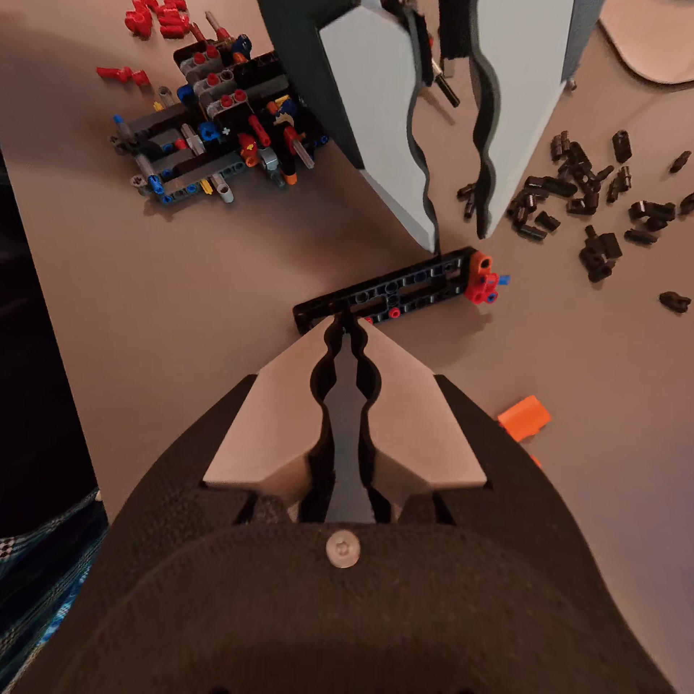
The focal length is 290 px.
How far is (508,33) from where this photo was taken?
8.5cm

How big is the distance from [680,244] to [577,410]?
0.433ft

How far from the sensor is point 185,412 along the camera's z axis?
154mm

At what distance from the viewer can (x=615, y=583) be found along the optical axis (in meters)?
0.140

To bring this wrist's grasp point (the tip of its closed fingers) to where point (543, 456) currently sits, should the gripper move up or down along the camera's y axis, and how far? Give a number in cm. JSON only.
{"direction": "down", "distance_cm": 7.2}

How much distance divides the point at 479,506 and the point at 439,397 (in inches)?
1.27

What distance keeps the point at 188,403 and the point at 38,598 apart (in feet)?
0.376

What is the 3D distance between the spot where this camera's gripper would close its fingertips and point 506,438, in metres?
0.096

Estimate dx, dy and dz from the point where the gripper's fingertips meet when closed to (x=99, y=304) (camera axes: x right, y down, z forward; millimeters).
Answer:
(-141, -9, 13)

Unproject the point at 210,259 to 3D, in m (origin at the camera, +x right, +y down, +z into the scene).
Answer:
(-0.081, -0.052, 0.174)

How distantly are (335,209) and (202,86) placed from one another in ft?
0.312

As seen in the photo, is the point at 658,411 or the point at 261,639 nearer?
the point at 261,639

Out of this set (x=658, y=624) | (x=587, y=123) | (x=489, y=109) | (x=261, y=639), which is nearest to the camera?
(x=261, y=639)

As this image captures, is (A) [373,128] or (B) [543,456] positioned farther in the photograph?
(B) [543,456]

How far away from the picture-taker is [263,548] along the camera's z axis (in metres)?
0.049

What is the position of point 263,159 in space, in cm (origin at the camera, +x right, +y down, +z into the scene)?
(-4.9, -11.0, 17.0)

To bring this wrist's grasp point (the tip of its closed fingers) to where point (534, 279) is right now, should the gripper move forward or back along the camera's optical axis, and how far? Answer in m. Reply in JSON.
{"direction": "forward", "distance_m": 0.023}

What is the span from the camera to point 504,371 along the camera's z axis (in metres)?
0.163

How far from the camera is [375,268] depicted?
6.89 inches

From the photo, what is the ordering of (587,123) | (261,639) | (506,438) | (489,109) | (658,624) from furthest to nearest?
(587,123)
(658,624)
(489,109)
(506,438)
(261,639)

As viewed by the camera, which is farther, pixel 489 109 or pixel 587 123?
pixel 587 123

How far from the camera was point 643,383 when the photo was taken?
0.533ft

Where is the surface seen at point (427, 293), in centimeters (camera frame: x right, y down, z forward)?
(4.5, -3.0, 16.4)

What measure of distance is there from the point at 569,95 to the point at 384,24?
0.212 metres

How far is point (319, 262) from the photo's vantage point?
0.175 m

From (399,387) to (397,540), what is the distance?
4.5cm

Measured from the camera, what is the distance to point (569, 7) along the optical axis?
80 mm
